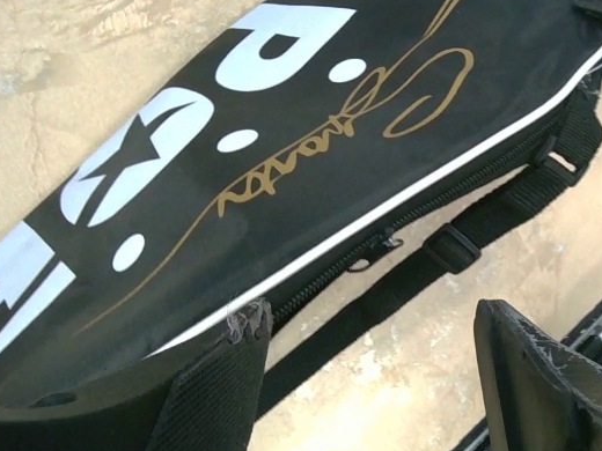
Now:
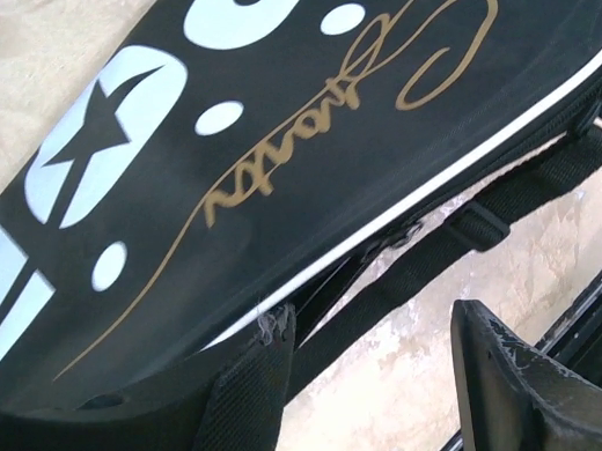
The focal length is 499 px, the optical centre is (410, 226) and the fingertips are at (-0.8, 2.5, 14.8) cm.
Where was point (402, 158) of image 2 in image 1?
[384, 170]
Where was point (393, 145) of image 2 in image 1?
[378, 161]
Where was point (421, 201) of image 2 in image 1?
[403, 205]
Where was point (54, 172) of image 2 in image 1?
[88, 184]
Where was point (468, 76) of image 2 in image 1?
[445, 115]
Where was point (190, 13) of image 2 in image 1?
[222, 63]
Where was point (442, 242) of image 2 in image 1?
[421, 263]
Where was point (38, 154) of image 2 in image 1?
[77, 172]
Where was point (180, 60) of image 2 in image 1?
[209, 98]
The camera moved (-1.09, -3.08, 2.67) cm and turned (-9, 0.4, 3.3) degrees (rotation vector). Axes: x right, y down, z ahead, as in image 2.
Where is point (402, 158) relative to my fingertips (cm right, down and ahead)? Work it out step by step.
In image 1: (384, 170)
Lens distortion: small
With the camera's turn undone = (384, 170) rotated by (9, -0.4, -3.3) degrees = (374, 90)
Disparity in y = 90 - 158 = -68 px
Pixels from centre = 90 - 226 = -136 px
Depth = (focal length * move down - pixels from centre * move ahead) / disparity = (499 * (-3.08) - (-136) * 2.67) / (-68) = (-1536.92 - (-363.12)) / (-68) = -1173.8 / (-68) = 17.3 cm
Right of the camera = (x - centre x) * depth / focal length = (402 - 410) * 17.3 / 499 = -0.3 cm
Down from the camera = (y - centre y) * depth / focal length = (158 - 226) * 17.3 / 499 = -2.4 cm
Offset = (right, down, depth) - fingertips = (-0.3, -2.4, 17.3) - (-0.8, 2.5, 14.8) = (0.5, -4.9, 2.5) cm
If I closed now, would that point be between the fingertips? no
